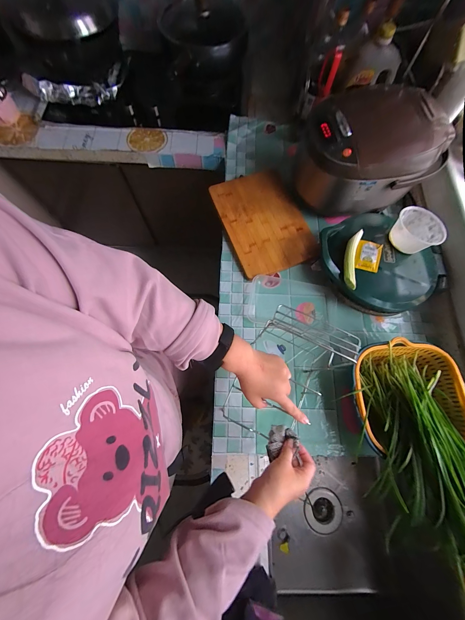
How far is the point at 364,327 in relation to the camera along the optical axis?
64.3cm

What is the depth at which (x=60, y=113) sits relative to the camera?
3.065 ft

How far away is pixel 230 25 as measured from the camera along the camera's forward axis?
2.450 feet

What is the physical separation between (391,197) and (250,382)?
2.106 ft

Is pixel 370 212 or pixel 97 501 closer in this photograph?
pixel 97 501

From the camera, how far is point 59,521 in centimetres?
15.9

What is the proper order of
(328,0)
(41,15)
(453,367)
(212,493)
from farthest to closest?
(41,15)
(328,0)
(453,367)
(212,493)

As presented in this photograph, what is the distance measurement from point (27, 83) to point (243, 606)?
5.424 ft

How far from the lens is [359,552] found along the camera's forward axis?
64.5cm

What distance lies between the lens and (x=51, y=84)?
0.86 metres

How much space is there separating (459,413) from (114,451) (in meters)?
0.68

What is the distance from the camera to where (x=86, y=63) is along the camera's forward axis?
821 millimetres

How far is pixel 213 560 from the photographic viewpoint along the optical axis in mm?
294

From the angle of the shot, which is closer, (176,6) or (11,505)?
(11,505)

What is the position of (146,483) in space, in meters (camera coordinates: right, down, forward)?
(-0.082, 0.164, 0.223)

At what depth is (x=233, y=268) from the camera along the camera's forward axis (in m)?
0.70

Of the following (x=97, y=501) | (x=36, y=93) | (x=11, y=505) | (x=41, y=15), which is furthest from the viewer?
(x=36, y=93)

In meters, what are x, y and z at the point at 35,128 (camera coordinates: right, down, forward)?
(-0.728, -0.672, 0.871)

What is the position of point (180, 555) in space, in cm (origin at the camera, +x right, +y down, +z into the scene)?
(-6.7, 32.0, 30.7)

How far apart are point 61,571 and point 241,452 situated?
1.507 feet

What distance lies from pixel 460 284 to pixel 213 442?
2.392 ft

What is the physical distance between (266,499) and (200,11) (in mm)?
1317

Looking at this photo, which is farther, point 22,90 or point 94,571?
point 22,90
